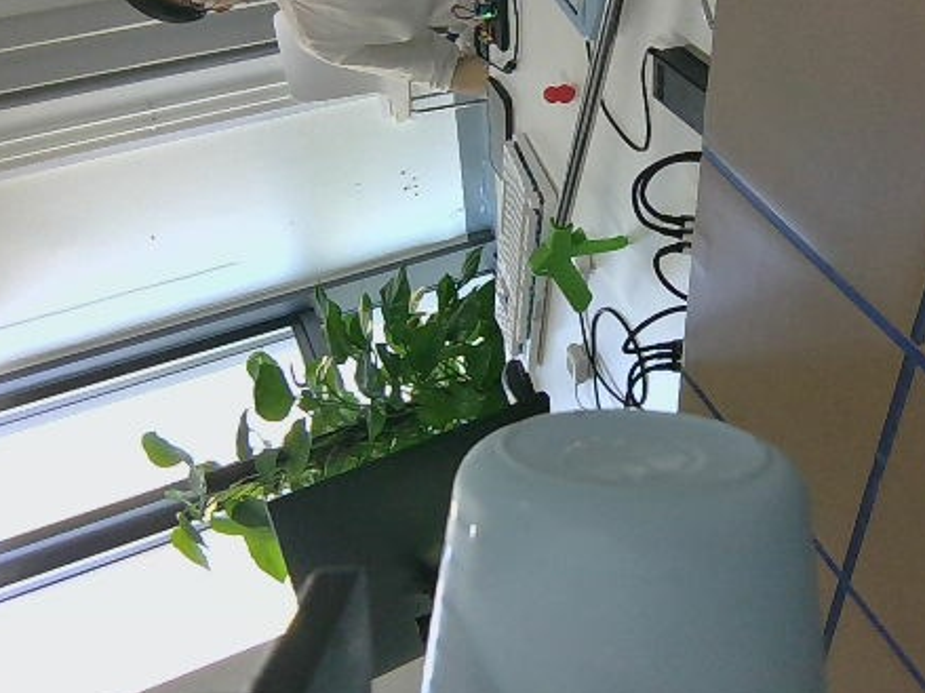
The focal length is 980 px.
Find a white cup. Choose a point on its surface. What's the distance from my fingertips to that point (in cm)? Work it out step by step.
Where the fingertips would meet: pixel (661, 594), depth ≈ 16.0 cm
White cup: pixel (628, 592), depth ≈ 13.7 cm
Ahead = object depth - fingertip depth = 13.7 - 16.0 = -2.3 cm
Right of the fingertips ≈ -0.6 cm
Down from the fingertips ≈ -0.9 cm
Distance = √(ahead² + right² + down²) = √((-2.3)² + (-0.6)² + (-0.9)²) = 2.5 cm
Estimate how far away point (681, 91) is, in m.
0.845
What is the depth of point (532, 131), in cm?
131.1
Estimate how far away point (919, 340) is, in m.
0.569
